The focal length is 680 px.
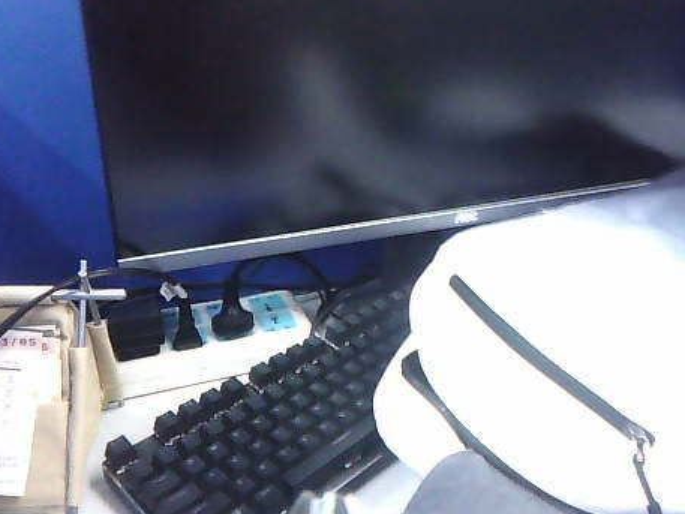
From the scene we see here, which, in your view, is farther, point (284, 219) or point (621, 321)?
point (284, 219)

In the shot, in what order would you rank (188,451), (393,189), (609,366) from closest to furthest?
1. (609,366)
2. (188,451)
3. (393,189)

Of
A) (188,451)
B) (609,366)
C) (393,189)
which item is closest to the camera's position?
(609,366)

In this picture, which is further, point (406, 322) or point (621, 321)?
point (406, 322)

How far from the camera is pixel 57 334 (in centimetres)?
49.3

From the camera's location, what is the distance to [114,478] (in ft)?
1.63

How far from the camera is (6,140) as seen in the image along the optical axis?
2.016 feet

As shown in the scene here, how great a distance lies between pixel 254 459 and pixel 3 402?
0.17 m

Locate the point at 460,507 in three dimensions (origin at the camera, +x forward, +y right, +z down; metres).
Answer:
(0.410, 0.071, 0.149)

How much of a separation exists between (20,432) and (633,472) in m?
0.40

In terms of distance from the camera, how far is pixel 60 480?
1.628ft

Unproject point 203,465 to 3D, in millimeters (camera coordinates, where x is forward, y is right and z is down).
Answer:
(492, -97, 146)

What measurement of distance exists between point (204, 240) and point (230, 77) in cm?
13.3

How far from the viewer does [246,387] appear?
22.50 inches

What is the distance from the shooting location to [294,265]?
742mm

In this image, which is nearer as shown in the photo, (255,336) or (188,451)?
(188,451)

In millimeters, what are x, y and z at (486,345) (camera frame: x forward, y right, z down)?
(462, 98, 61)

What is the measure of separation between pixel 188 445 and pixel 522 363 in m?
0.25

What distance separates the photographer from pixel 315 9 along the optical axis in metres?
0.51

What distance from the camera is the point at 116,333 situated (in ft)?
1.99

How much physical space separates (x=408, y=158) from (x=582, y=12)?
203 millimetres

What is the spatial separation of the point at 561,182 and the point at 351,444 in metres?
0.34

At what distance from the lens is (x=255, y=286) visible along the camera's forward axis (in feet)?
2.38
